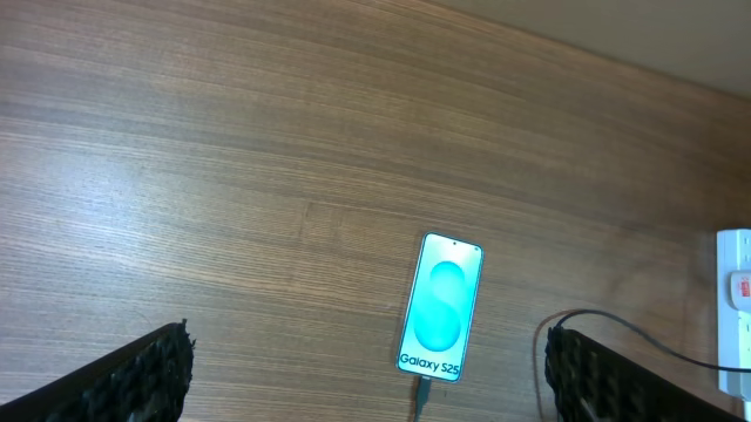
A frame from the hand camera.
### What forward distance along the gripper's pointing direction separates the fingertips from the phone at pixel (450,263)? A rough figure will do. Write numbers in words.
Twenty-eight centimetres

### How far should the hand move laterally to line up with the phone at pixel (450,263)? A rough figure will do. Write numbers in words.
Right eight centimetres

